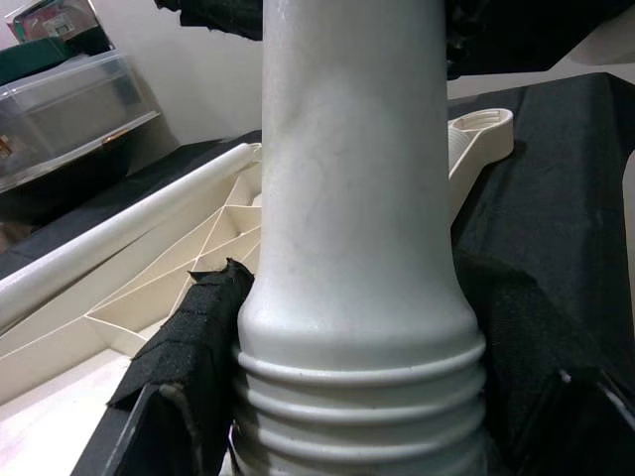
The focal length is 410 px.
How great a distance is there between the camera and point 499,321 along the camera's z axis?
0.07 metres

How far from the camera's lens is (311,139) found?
0.07 metres

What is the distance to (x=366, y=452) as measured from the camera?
2.37 inches

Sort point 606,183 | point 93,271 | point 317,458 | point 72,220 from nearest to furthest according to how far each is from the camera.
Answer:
point 317,458, point 606,183, point 93,271, point 72,220

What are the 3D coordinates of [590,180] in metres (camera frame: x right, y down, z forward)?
(0.208, -0.044, 0.309)

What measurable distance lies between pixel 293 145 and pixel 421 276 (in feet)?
0.10

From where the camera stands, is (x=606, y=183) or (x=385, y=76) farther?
(x=606, y=183)

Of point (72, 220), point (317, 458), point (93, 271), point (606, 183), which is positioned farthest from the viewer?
point (72, 220)

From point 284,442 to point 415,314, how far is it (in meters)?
0.03

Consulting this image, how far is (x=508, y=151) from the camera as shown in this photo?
1.255 feet

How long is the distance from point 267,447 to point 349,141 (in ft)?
0.17

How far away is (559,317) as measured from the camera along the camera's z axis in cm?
6.5

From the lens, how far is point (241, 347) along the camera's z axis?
73mm

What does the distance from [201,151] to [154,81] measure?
185 millimetres

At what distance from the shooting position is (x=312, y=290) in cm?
6.6

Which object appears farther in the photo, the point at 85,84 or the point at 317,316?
the point at 85,84

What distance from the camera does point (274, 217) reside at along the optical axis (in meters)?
0.07

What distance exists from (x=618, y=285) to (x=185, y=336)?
0.825 feet

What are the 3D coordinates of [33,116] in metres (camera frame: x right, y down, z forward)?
(-0.531, -0.225, 0.742)

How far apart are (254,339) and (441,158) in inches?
1.79

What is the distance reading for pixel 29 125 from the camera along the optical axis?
2.415 ft

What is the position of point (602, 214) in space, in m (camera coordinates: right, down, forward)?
(0.195, -0.016, 0.278)

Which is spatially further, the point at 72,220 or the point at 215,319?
the point at 72,220
